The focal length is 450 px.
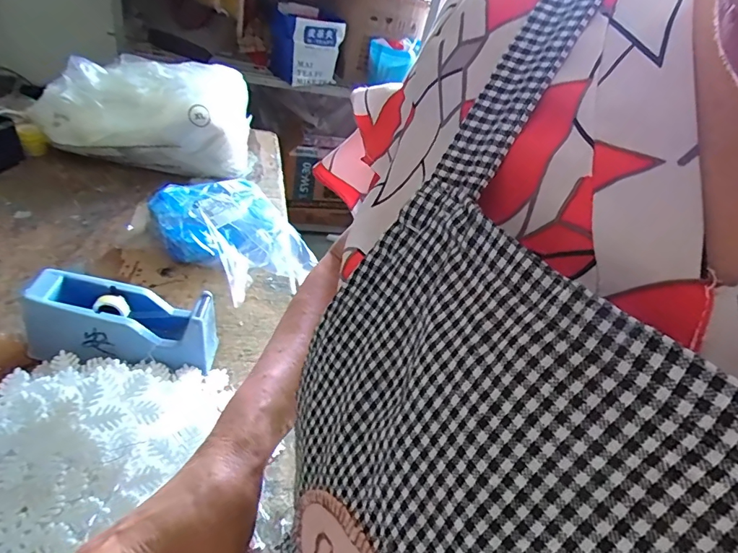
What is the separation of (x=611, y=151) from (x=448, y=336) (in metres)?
0.07

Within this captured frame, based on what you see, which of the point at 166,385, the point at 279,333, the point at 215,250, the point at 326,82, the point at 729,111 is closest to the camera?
the point at 729,111

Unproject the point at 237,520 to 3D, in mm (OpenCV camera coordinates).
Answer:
(-65, 121, 222)

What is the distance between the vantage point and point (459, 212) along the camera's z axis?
0.15 meters

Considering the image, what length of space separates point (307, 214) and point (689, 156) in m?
2.08

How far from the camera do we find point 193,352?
1.805ft

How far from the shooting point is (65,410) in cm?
42.8

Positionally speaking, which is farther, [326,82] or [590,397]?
[326,82]

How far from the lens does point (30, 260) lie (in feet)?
2.19

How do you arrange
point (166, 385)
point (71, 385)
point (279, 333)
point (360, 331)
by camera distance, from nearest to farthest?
point (360, 331) < point (279, 333) < point (71, 385) < point (166, 385)

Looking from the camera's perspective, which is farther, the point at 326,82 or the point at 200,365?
the point at 326,82

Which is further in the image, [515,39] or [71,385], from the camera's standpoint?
[71,385]

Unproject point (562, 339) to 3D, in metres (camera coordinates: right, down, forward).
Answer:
(0.046, 0.015, 0.107)

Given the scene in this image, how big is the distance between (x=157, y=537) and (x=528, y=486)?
17.6 centimetres

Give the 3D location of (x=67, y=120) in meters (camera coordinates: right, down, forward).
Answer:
(-0.567, -0.294, 0.845)

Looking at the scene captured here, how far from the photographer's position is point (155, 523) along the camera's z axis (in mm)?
205

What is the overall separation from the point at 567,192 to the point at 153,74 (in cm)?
97.9

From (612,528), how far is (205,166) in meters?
0.97

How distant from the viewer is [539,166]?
148mm

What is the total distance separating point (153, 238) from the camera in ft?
2.49

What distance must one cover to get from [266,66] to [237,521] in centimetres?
191.0

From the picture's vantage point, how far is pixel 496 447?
109 millimetres

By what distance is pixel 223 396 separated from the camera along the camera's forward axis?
546 mm
